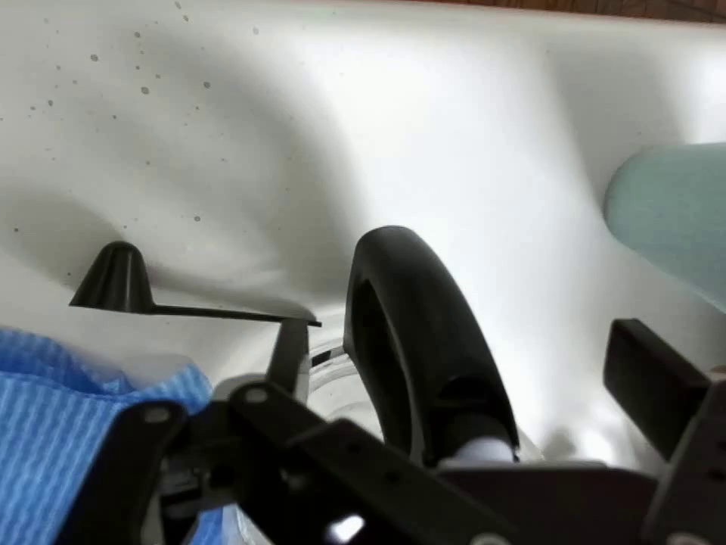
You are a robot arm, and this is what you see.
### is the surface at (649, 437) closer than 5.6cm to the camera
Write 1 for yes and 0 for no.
0

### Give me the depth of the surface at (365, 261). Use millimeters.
Roughly 217mm

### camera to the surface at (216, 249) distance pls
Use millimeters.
Roughly 258mm

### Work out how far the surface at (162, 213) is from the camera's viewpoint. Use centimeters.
Roughly 24.9cm

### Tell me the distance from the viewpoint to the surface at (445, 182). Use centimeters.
Roughly 26.9cm

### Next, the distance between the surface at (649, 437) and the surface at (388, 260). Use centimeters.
Roughly 10.0cm

